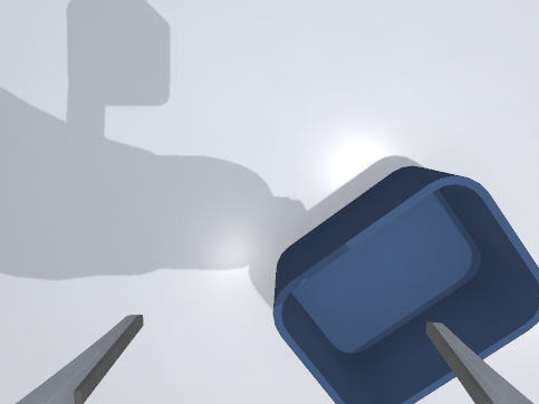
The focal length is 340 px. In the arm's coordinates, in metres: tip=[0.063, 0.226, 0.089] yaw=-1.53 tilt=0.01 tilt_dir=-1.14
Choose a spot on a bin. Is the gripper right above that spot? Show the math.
Bin: pixel (404, 287)
Spot straight below the gripper: (285, 234)
Gap right in the image ≈ 0.083 m
Gap up in the image ≈ -0.034 m
Image right, in the arm's axes = (cos(yaw), sin(yaw)) = (cos(-1.53), sin(-1.53)) = (0.041, -0.999)
Image up, in the arm's axes = (-sin(yaw), cos(yaw)) = (0.999, 0.041)
Move = gap right · image right + gap up · image up = 0.083 · (0.041, -0.999) + (-0.034) · (0.999, 0.041) = (-0.031, -0.084) m
New position = tip + move = (0.063, 0.226) + (-0.031, -0.084) = (0.032, 0.142) m
Length of the move = √((-0.031)² + (-0.084)²) = 0.090 m
Lined up (within 0.02 m)? 0.090 ≥ 0.02, so no
